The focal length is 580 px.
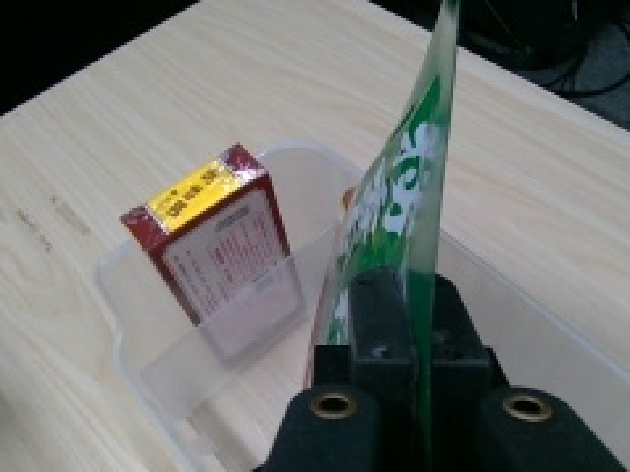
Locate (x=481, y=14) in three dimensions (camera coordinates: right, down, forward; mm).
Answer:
(399, -529, 1384)

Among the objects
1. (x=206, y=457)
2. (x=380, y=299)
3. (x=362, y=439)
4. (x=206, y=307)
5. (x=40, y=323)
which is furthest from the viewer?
(x=40, y=323)

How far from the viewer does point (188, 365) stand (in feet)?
0.921

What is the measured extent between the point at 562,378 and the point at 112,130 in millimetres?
375

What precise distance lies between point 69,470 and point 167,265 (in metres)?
0.149

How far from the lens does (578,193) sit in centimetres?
36.6

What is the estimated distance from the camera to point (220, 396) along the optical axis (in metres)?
0.314

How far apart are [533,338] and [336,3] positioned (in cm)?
39.0

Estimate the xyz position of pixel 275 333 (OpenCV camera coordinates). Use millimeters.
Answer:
(-22, 55, 323)

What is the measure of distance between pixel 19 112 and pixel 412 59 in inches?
12.83

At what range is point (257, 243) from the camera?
26.1cm

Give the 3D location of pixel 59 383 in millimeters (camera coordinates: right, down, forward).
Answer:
(-148, 86, 334)

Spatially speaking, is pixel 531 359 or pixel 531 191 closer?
pixel 531 359

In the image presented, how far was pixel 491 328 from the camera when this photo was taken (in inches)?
10.27

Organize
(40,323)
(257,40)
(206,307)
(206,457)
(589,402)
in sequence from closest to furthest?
(589,402) → (206,307) → (206,457) → (40,323) → (257,40)

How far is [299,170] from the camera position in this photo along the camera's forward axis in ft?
0.988

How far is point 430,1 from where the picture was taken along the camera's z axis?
4.638 ft

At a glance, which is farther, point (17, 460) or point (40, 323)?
point (40, 323)

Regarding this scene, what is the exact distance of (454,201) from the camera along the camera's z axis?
37.6 cm

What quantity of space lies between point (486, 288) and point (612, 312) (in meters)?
0.118

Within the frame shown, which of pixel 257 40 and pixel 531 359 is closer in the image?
pixel 531 359

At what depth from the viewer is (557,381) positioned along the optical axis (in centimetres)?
24.1

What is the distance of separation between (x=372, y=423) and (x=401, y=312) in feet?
0.089
